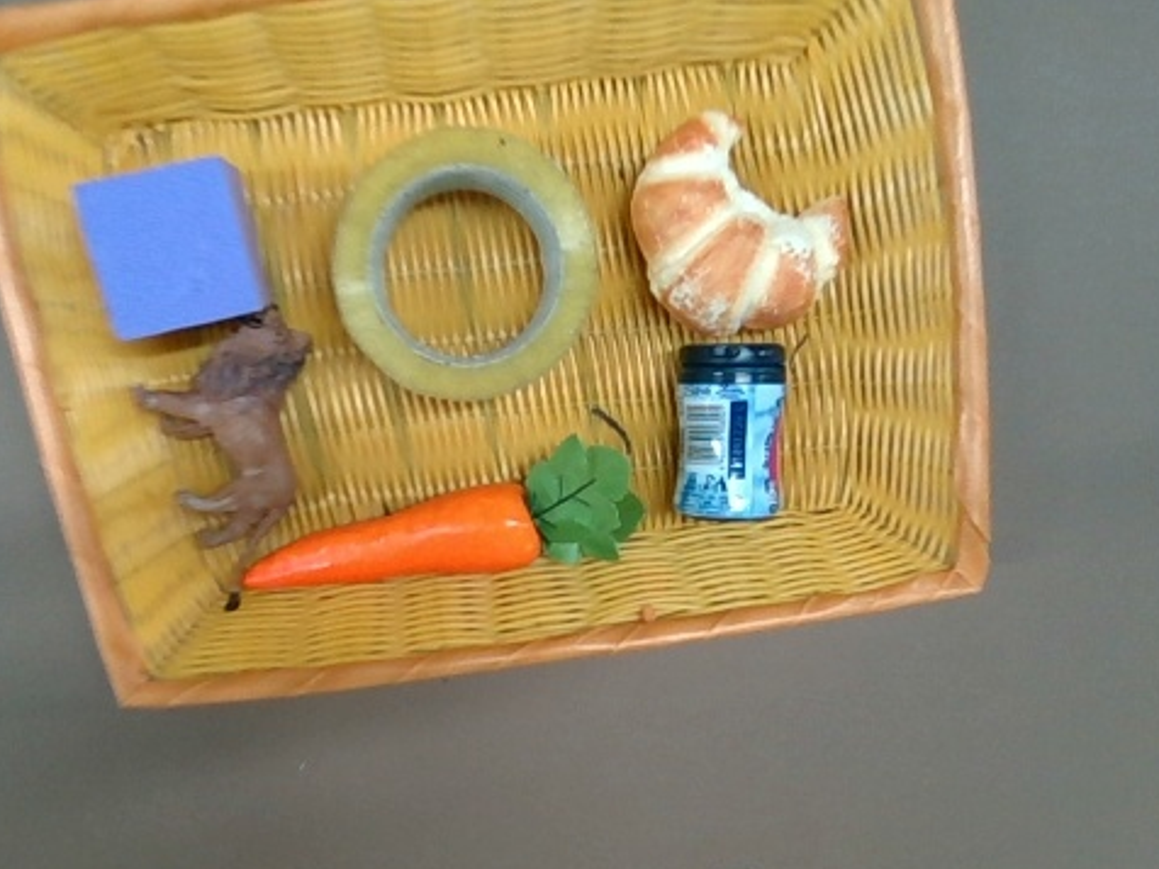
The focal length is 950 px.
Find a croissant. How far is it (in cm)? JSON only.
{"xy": [738, 264], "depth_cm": 40.0}
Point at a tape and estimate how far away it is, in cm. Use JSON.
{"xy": [434, 164], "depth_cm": 38.5}
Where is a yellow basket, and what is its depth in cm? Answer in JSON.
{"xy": [293, 74], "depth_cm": 39.7}
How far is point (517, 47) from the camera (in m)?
0.40
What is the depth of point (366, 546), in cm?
44.3
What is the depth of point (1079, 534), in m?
0.48
